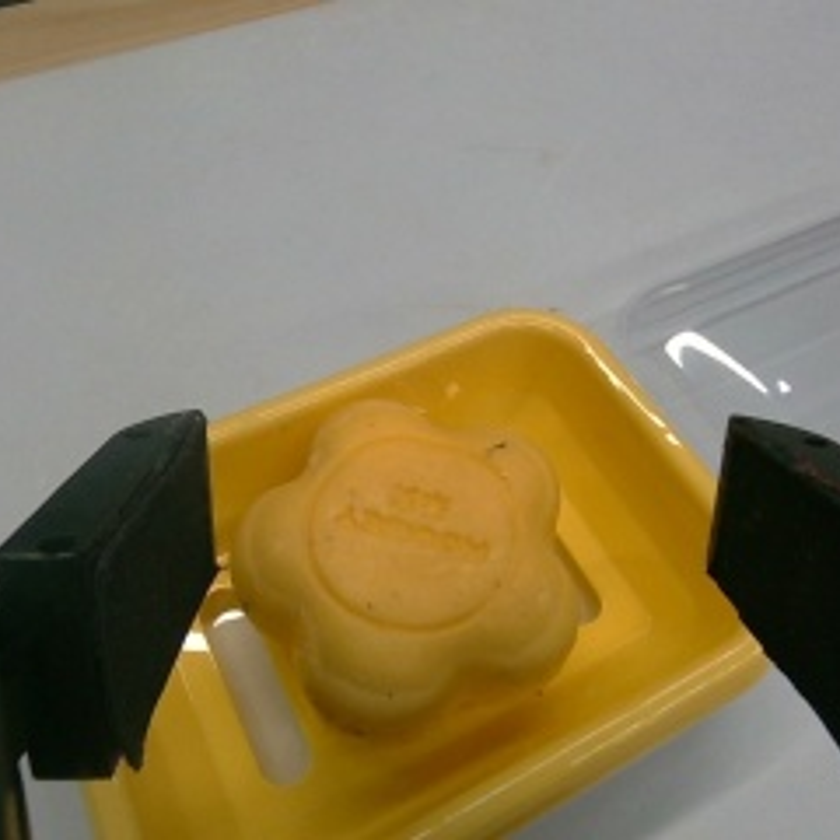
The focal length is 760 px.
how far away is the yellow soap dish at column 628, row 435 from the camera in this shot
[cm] Approximately 16.5 centimetres.
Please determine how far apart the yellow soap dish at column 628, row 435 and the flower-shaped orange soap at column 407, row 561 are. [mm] Somewhere around 63 millimetres.
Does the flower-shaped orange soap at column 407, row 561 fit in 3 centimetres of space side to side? No
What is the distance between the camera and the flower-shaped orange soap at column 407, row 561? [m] It's roughly 0.131 metres from the lens.
